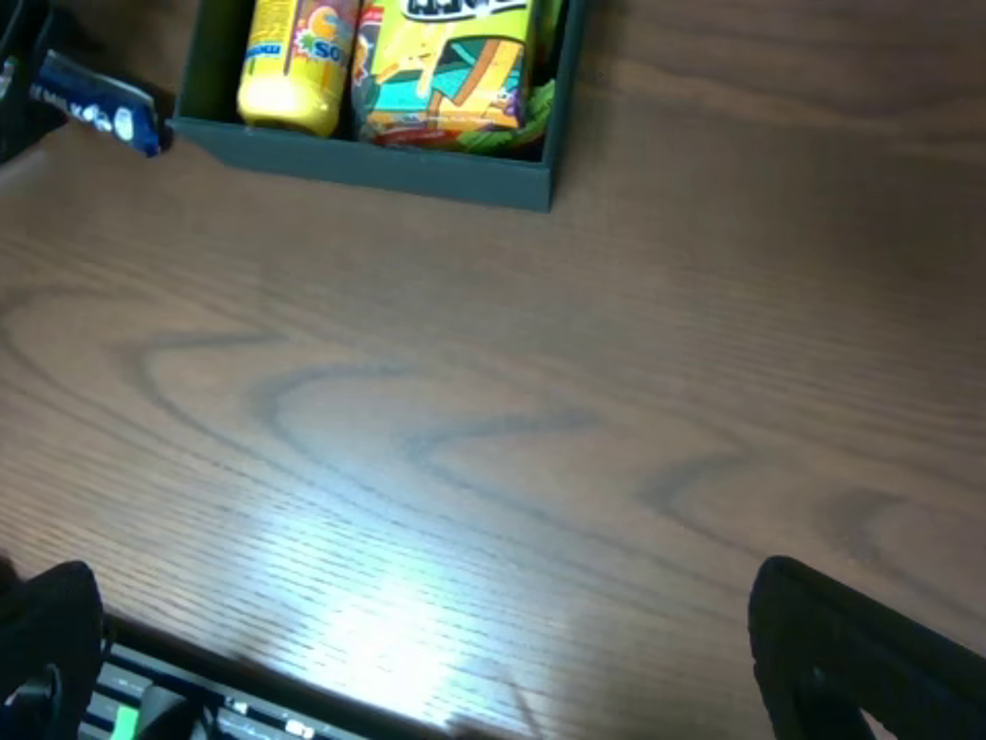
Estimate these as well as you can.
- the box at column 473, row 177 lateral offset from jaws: right: 28 millimeters
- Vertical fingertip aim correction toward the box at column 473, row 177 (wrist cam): up
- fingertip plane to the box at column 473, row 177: 285 millimeters
